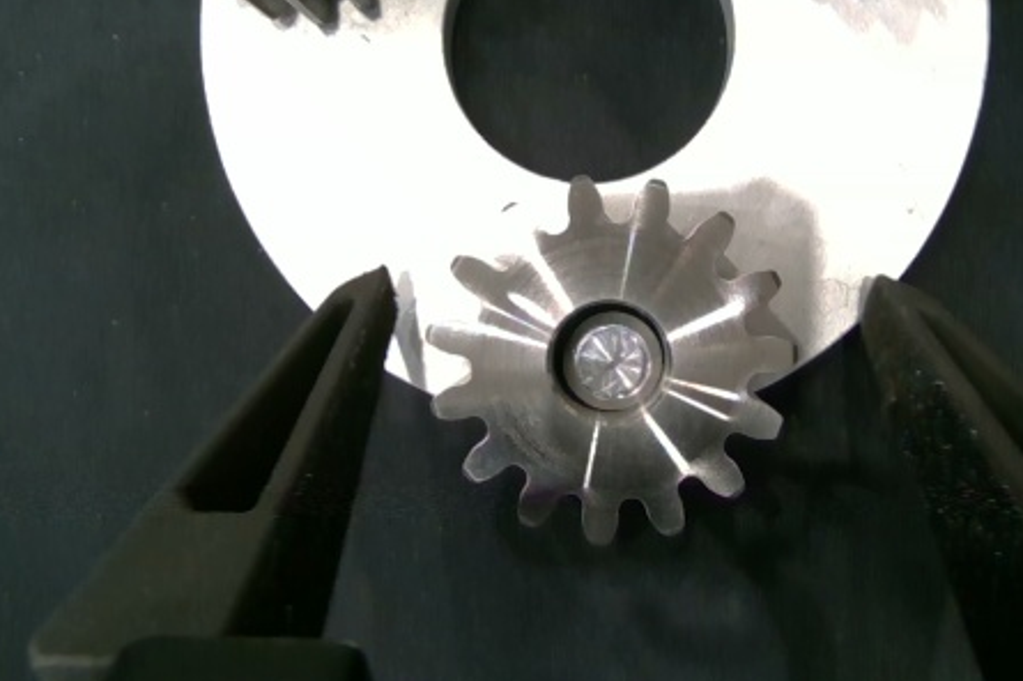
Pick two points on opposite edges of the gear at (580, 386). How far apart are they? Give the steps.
Real span ≈ 5.0 cm
Opposite edges: (465, 464), (750, 274)
Apparent span = √((750 - 465)² + (464 - 274)²) = 343 px
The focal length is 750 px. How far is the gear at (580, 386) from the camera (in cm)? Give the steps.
Distance = focal length · real span / apparent span = 750 · 5.0 / 343 = 10.9 cm
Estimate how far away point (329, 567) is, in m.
0.091
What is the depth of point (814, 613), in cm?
14.4
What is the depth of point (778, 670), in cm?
14.5
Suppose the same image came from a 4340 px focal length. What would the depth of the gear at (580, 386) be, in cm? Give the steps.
Distance = focal length · real span / apparent span = 4340 · 5.0 / 343 = 63.3 cm
